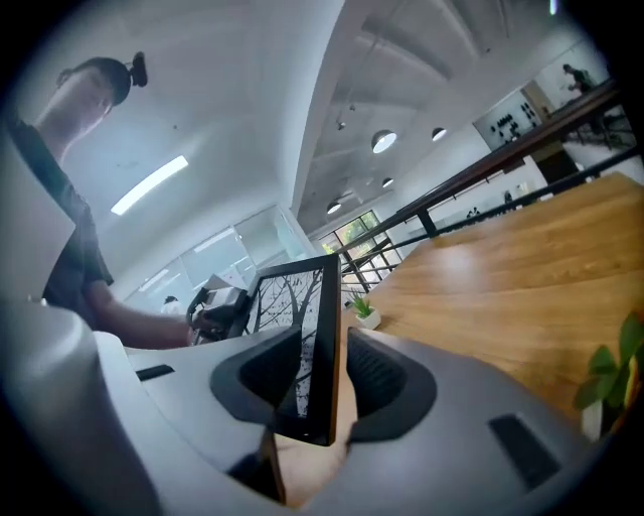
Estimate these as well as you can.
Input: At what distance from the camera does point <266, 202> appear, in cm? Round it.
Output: About 264 cm.
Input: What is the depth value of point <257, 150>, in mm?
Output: About 2320 mm.
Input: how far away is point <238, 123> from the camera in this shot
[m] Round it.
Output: About 1.63 m.
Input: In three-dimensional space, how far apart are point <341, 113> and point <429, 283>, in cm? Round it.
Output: About 364 cm.
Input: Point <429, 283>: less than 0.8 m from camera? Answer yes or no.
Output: Yes.
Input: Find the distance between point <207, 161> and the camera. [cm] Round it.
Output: About 191 cm.
